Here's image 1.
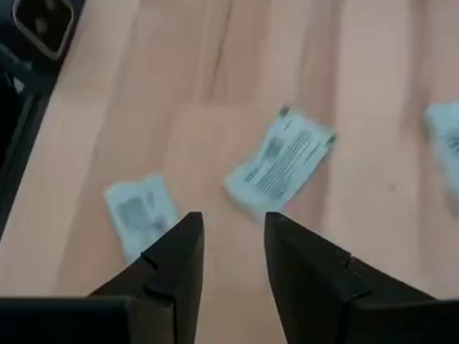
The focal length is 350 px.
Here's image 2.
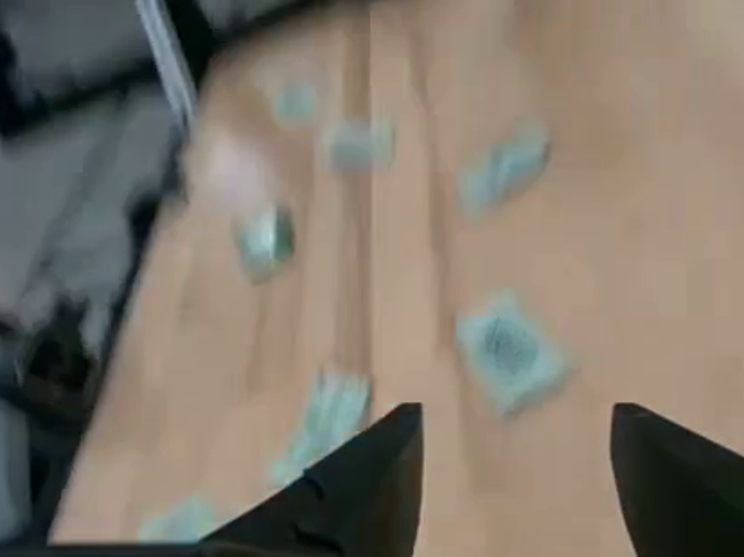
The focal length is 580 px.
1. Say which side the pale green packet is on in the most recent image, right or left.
Right
